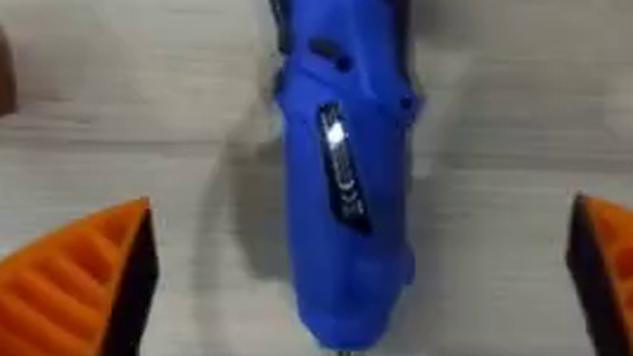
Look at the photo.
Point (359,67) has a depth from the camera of 31.7 cm.
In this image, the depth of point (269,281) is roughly 36.8 cm.
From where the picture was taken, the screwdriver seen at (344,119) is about 31.7 cm away.
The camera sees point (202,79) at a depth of 36.0 cm.
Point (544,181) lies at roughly 35.8 cm from the camera.
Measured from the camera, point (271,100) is 36.0 cm away.
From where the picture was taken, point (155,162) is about 36.5 cm away.
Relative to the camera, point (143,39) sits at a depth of 36.0 cm.
